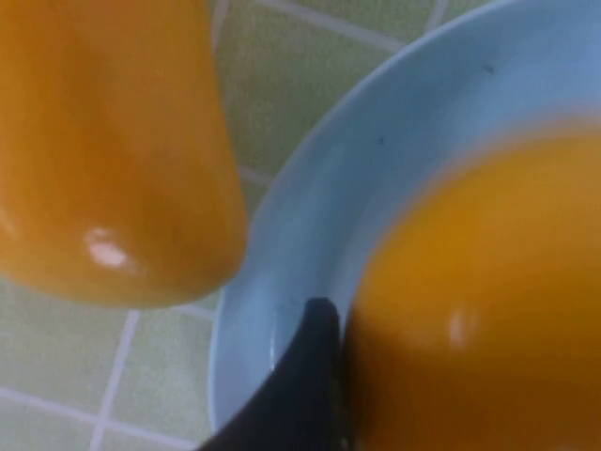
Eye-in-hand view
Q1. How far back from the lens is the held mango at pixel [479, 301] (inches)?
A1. 3.2 inches

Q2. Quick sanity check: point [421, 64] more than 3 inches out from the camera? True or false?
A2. true

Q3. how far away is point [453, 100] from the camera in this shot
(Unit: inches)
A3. 5.8 inches

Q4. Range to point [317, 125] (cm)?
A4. 14.7 centimeters

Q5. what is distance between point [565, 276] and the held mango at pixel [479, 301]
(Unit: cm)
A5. 1.2 centimeters

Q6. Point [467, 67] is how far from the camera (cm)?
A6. 14.6 centimeters

